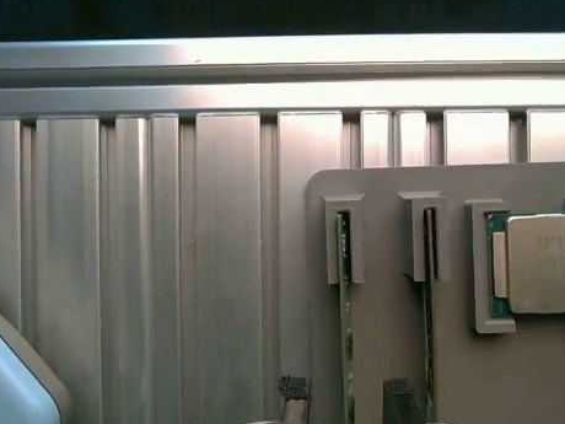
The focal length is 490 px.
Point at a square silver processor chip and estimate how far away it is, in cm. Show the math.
Pixel: (550, 246)
Edges: (549, 214), (552, 312)
Apparent size = √((552 - 549)² + (312 - 214)²) = 98 px
True size ≈ 4.3 cm
Depth = focal length × true size / apparent size = 490 × 4.3 / 98 = 21.5 cm
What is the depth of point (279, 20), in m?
1.102
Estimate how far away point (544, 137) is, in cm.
23.2
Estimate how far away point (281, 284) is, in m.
0.233
